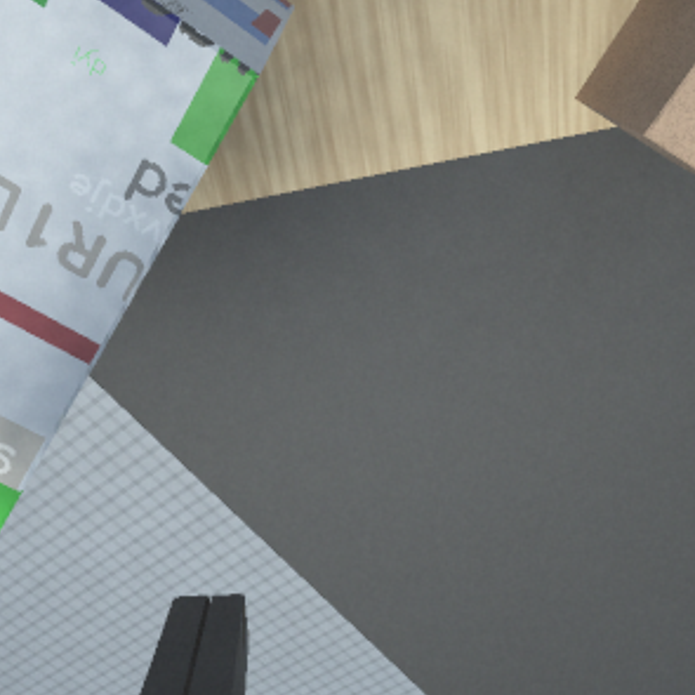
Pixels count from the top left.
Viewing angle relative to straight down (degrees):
26 degrees
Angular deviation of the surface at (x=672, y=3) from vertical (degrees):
0 degrees
